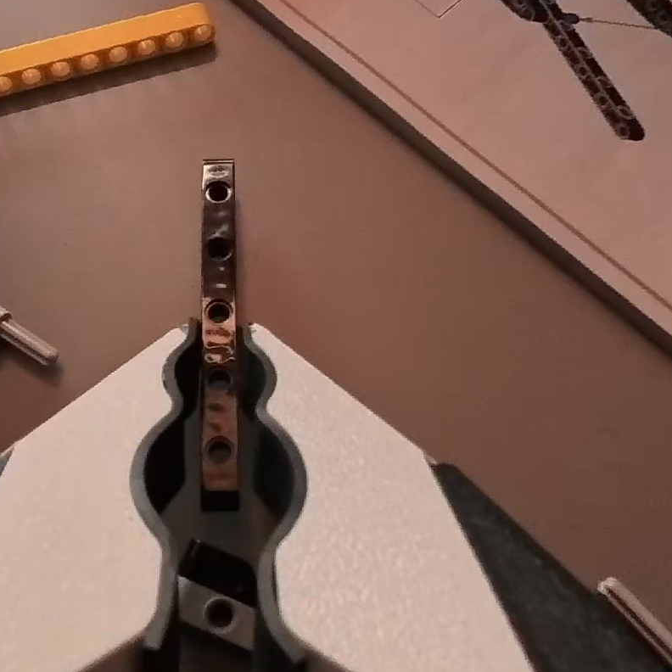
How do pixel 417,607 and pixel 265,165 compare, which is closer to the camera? pixel 417,607
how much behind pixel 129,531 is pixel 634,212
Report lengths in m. 0.113 m
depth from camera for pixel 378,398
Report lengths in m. 0.163 m
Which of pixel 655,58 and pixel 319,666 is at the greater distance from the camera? pixel 655,58
